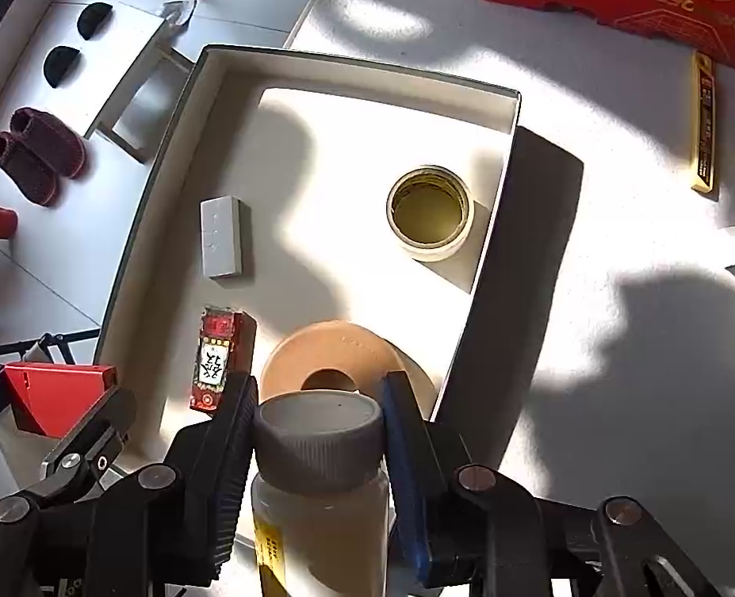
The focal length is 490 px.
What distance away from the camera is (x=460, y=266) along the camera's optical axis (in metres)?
0.28

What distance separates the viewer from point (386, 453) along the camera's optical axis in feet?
0.35

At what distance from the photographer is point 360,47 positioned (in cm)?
30.1

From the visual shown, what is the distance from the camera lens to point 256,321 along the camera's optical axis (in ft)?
0.96

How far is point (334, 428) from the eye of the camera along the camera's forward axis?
102 millimetres

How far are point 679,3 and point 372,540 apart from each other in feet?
1.06

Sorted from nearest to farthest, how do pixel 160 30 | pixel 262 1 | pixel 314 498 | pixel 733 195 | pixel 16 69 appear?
pixel 314 498 → pixel 733 195 → pixel 160 30 → pixel 262 1 → pixel 16 69

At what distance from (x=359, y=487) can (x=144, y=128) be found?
1.07 m

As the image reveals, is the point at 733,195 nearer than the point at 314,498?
No

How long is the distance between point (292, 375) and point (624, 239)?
0.688ft

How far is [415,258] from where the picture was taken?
0.898 ft

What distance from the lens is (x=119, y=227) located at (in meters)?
0.94

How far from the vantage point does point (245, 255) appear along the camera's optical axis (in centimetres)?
29.8

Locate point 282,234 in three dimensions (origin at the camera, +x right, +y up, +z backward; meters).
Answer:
(-0.052, 0.039, -0.294)

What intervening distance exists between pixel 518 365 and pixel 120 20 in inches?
38.27

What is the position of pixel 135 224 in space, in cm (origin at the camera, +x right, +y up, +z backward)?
(-14.6, 4.5, -28.1)

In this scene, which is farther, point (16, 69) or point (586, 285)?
point (16, 69)

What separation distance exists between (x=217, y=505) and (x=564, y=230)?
0.25 m

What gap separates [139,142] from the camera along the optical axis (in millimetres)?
955

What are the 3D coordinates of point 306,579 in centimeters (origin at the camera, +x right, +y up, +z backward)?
(-1.3, -6.7, -10.2)

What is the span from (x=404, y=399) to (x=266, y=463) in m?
0.03

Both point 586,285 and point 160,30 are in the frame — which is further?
point 160,30

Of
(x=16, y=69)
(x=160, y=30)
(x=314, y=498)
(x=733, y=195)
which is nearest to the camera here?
(x=314, y=498)
